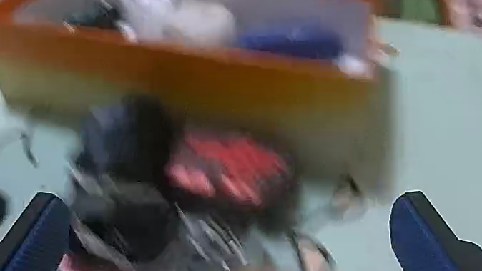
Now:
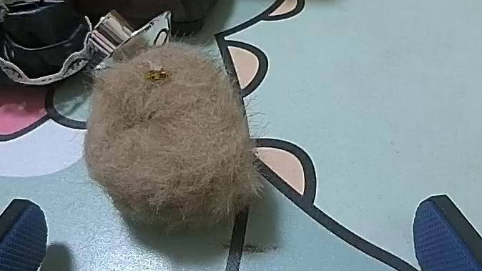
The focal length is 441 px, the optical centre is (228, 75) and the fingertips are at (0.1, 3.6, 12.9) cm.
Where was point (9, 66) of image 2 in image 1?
[116, 256]
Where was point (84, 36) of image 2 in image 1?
[178, 229]
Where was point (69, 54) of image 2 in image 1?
[166, 245]
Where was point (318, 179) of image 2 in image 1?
out of view
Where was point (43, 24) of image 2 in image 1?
[146, 221]
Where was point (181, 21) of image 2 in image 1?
[257, 214]
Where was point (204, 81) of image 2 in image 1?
out of view
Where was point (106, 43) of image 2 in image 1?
[203, 245]
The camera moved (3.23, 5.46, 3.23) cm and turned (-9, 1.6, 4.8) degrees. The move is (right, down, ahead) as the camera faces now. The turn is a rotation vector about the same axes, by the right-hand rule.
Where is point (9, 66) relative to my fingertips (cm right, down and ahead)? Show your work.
In image 1: (116, 256)
Lens distortion: too large to triangulate
Estimated depth ≈ 14.2 cm
Right of the camera ≈ -7.7 cm
Down from the camera ≈ -0.3 cm
Offset = (right, down, depth) - fingertips = (-7.7, -0.3, 14.2) - (0.1, 3.6, 12.9) = (-7.8, -3.9, 1.3) cm
Between the fingers? no
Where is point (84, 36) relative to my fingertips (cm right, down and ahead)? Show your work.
In image 1: (178, 229)
Lens distortion: too large to triangulate
Estimated depth ≈ 15.6 cm
Right of the camera ≈ -5.3 cm
Down from the camera ≈ -1.4 cm
Offset = (right, down, depth) - fingertips = (-5.3, -1.4, 15.6) - (0.1, 3.6, 12.9) = (-5.4, -5.0, 2.7) cm
Between the fingers? no
